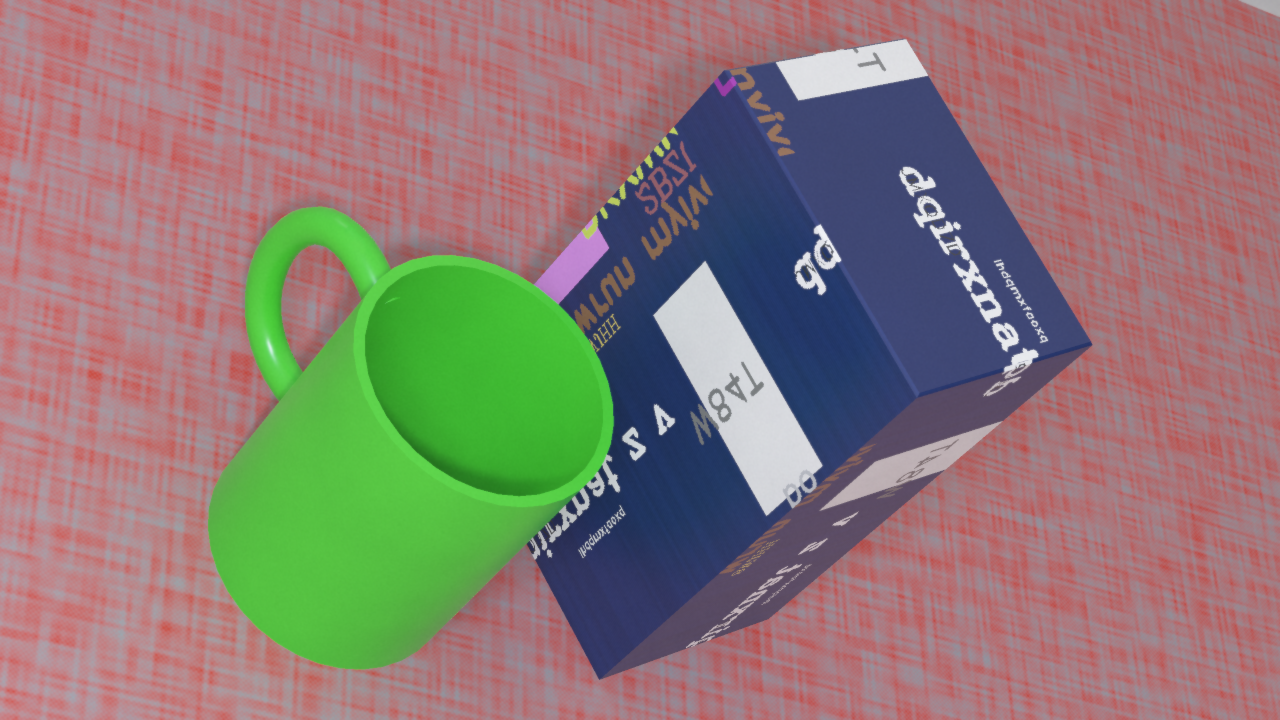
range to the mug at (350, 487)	0.693 m
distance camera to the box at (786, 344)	0.707 m
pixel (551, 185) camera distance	0.881 m
